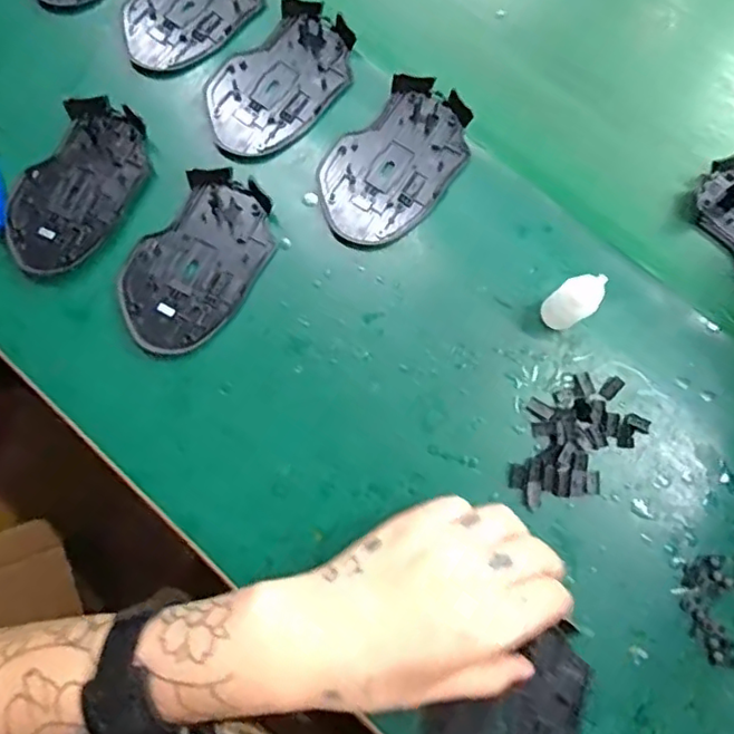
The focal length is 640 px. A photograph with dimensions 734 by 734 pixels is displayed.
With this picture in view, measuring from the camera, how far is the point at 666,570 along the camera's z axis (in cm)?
36.7

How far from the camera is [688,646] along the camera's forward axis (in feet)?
1.182

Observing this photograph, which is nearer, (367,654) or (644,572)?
(367,654)

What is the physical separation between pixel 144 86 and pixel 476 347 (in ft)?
0.907

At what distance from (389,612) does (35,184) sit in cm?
33.4

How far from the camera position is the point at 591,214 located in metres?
0.400

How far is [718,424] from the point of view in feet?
1.241

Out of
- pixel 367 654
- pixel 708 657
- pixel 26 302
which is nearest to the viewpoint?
pixel 367 654

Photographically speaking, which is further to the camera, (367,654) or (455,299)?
(455,299)

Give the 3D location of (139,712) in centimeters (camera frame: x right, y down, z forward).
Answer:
(-10.3, 15.5, 30.9)

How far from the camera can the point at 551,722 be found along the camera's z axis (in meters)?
0.352

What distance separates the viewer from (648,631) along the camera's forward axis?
0.361 m

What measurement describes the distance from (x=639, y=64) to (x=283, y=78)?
248 millimetres

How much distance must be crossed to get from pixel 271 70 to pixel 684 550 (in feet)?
1.271

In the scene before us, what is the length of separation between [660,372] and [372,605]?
0.711 ft

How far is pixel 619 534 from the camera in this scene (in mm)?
370

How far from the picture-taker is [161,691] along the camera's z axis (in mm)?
309

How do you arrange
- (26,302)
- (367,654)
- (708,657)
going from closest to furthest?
(367,654)
(708,657)
(26,302)

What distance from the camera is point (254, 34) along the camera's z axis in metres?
0.416

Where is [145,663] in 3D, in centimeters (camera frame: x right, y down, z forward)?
(-10.4, 13.7, 31.6)

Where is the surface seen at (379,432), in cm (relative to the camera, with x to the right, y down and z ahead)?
(0.8, 3.7, 38.1)

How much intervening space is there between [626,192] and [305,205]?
0.682 feet
